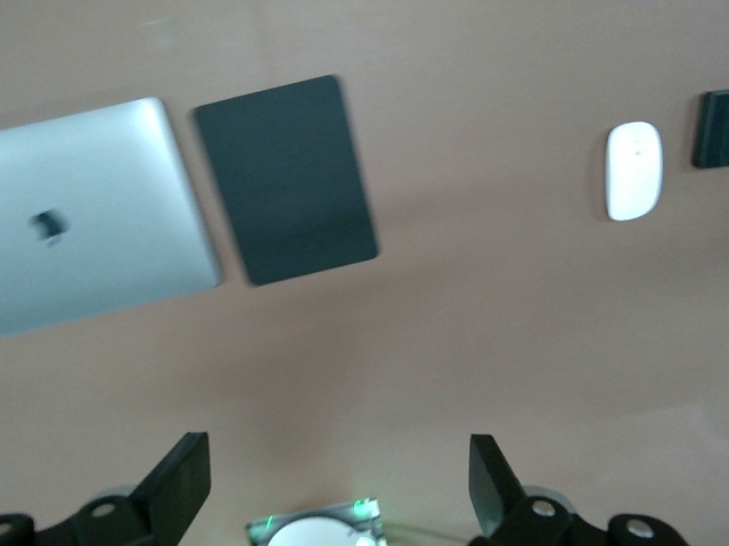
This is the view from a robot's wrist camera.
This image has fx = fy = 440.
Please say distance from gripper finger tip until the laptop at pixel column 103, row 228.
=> 435 millimetres
